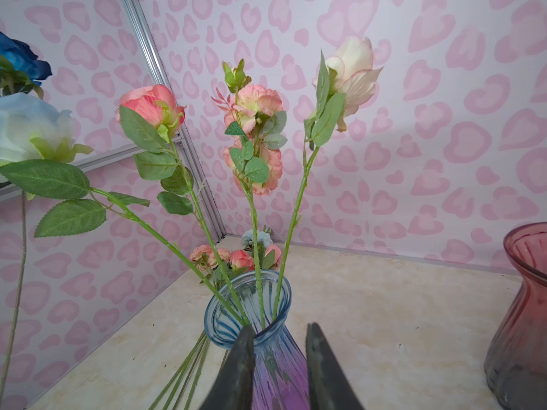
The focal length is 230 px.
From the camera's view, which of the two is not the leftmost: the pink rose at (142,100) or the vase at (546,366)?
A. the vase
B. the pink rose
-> A. the vase
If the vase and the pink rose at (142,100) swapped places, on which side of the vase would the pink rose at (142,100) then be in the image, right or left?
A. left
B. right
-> B. right
